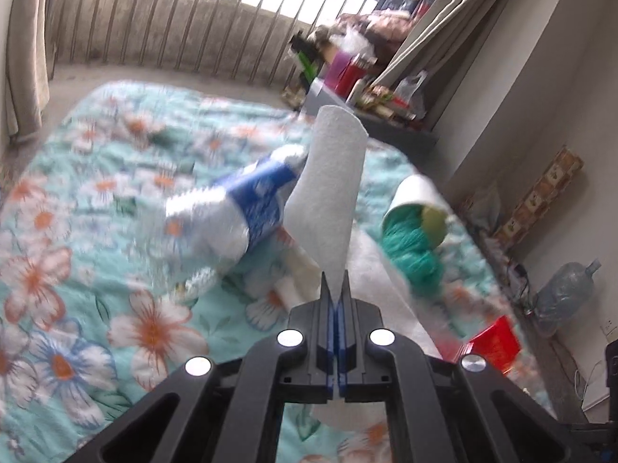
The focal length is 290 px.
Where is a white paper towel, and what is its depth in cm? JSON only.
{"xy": [330, 182], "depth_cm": 13.3}
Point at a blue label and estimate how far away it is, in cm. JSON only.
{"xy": [260, 194], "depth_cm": 20.7}
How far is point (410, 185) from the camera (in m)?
0.35
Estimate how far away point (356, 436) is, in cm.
14.9
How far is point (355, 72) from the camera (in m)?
1.15
